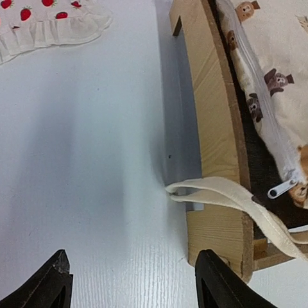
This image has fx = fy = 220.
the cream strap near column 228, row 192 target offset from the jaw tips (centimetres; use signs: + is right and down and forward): [6.2, -0.4, 4.9]
